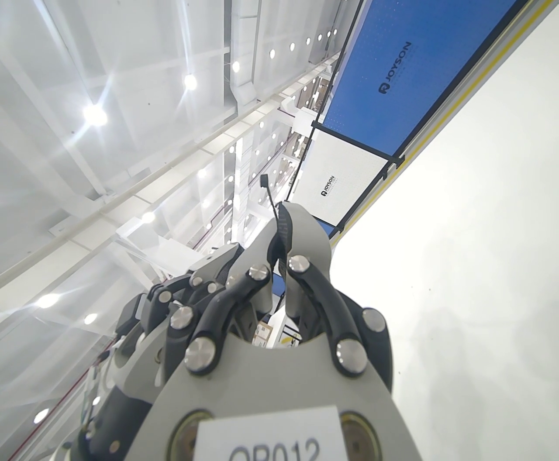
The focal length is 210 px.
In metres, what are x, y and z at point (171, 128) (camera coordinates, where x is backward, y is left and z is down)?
(-6.605, 3.755, -3.172)

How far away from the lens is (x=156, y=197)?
6.107 metres

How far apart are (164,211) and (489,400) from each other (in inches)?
310.47

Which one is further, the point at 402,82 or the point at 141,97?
the point at 141,97

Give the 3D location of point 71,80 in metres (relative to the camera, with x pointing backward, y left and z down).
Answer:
(-4.252, 4.678, -3.138)

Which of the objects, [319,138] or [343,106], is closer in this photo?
[343,106]

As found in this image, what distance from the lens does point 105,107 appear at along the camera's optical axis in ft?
16.328

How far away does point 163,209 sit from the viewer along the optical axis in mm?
6675

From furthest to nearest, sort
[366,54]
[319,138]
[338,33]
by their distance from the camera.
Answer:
[338,33]
[319,138]
[366,54]

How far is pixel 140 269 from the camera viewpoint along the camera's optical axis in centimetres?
662.2

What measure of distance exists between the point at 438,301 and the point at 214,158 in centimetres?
823.5

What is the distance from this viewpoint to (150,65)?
17.605ft

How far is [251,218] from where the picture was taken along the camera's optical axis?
9.921 m

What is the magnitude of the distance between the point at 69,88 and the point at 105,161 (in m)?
1.755

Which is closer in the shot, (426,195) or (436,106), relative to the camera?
(426,195)

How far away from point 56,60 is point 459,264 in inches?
274.06

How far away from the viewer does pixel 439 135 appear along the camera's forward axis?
1.154 feet

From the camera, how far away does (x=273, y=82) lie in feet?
30.204

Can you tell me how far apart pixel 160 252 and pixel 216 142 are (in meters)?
4.588

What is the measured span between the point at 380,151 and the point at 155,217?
692.2 cm

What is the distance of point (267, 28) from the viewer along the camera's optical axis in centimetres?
747.3

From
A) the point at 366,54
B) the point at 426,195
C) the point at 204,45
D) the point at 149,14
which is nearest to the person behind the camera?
the point at 426,195

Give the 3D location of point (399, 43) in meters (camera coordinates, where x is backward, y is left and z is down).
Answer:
(-1.651, -0.987, -1.502)
